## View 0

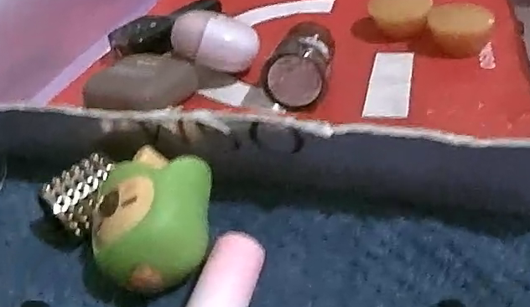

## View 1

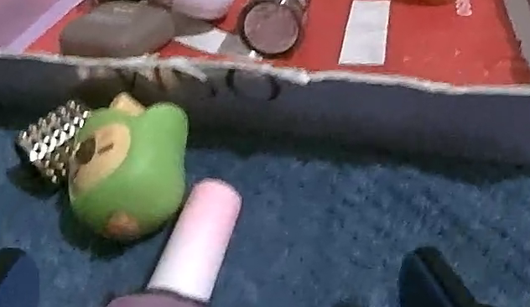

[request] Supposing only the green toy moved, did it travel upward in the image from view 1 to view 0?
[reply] no
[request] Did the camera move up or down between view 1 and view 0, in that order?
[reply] up
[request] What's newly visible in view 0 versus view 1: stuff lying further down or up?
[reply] up
